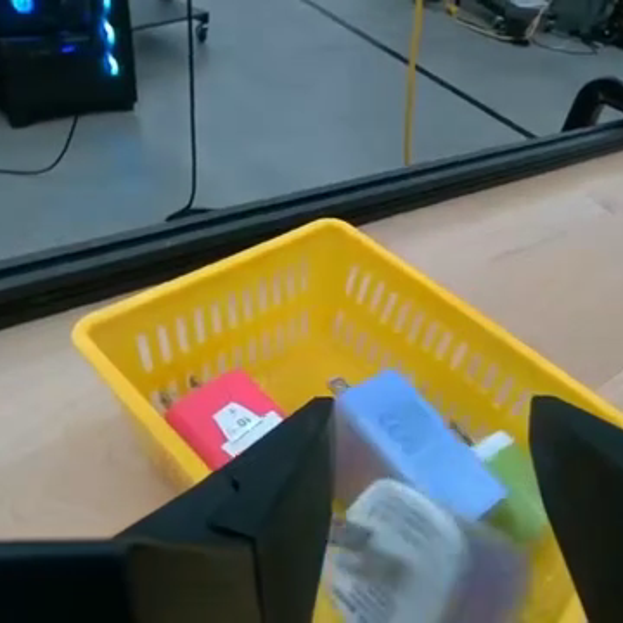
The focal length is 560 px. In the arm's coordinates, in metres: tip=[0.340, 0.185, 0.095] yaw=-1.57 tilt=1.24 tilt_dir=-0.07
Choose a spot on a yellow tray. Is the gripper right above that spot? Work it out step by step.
Yellow tray: pixel (310, 310)
Going straight down, the gripper lands at: (400, 483)
Offset right in the picture ~ -0.024 m
Offset up in the picture ~ 0.116 m
Picture right, in the arm's axes = (cos(yaw), sin(yaw)) = (cos(-1.57), sin(-1.57)) = (0.001, -1.000)
Picture up, in the arm's axes = (-sin(yaw), cos(yaw)) = (1.000, 0.001)
Move = offset right * picture right + offset up * picture up = -0.024 * (0.001, -1.000) + 0.116 * (1.000, 0.001) = (0.116, 0.024) m
New position = tip + move = (0.340, 0.185) + (0.116, 0.024) = (0.456, 0.209) m
Length of the move = sqrt(0.116**2 + 0.024**2) = 0.118 m
Lined up (within 0.02 m)? 0.118 >= 0.02, so no
